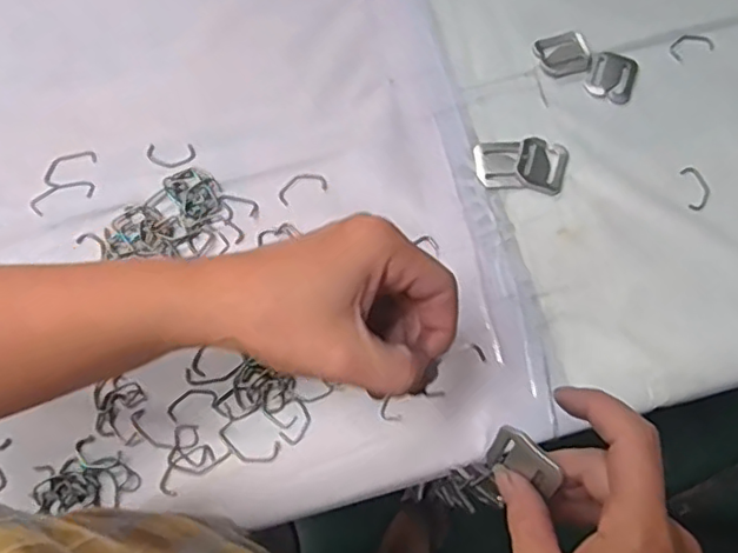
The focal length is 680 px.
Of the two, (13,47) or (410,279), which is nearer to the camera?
(410,279)

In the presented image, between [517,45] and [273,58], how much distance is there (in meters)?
0.19

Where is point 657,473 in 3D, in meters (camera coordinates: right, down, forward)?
(0.105, 0.072, 0.240)

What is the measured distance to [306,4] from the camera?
541 millimetres

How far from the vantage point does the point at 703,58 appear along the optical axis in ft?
1.64

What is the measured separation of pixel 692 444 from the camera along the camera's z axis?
1.07 meters

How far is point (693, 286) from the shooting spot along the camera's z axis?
1.456ft

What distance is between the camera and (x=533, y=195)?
47.5 centimetres

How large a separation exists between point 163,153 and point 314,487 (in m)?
0.26

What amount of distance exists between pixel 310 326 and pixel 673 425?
991mm

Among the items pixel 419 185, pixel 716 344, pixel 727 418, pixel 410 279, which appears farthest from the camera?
pixel 727 418

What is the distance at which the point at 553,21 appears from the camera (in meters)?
0.51

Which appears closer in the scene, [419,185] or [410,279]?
[410,279]

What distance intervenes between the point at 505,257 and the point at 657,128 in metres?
0.15

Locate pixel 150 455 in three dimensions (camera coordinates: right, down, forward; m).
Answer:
(-0.140, 0.115, 0.444)

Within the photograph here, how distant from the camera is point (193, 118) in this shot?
514mm

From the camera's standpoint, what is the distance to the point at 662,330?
1.441 feet

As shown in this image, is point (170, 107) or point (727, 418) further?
point (727, 418)

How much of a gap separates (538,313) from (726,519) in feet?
2.73

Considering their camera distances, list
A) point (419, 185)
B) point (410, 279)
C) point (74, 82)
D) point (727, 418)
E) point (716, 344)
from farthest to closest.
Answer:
point (727, 418) → point (74, 82) → point (419, 185) → point (716, 344) → point (410, 279)

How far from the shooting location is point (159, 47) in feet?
1.76

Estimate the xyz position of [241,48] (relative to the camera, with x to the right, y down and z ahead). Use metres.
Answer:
(-0.099, -0.178, 0.536)

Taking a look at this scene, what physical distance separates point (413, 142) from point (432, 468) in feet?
0.75
